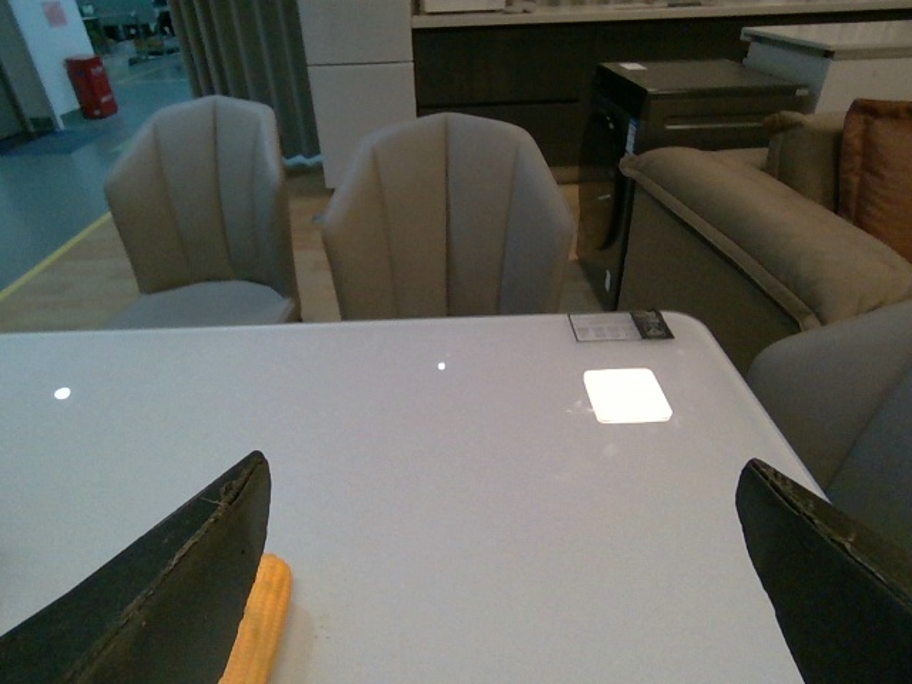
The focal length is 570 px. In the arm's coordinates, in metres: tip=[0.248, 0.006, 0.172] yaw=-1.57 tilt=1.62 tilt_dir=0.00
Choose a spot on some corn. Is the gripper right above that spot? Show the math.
Corn: pixel (257, 627)
Going straight down, the gripper lands: below the picture
Offset right in the picture ≈ -0.157 m
Offset up in the picture ≈ 0.182 m
Picture right, in the arm's axes = (cos(yaw), sin(yaw)) = (cos(-1.57), sin(-1.57)) = (0.001, -1.000)
Picture up, in the arm's axes = (-sin(yaw), cos(yaw)) = (1.000, 0.001)
Move = offset right * picture right + offset up * picture up = -0.157 * (0.001, -1.000) + 0.182 * (1.000, 0.001) = (0.182, 0.157) m
Goal = tip + move = (0.248, 0.006) + (0.182, 0.157) = (0.430, 0.163) m
Distance to move = sqrt(0.182^2 + 0.157^2) = 0.240 m
Lined up (within 0.02 m)? 0.240 >= 0.02, so no
